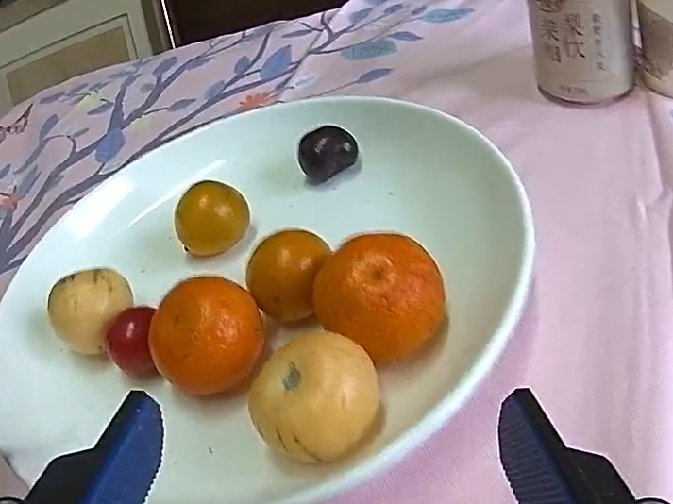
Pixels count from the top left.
the white oval plate camera distance: 28.5 centimeters
width of the yellow fruit at 311,399 in scene: 4.1 centimeters
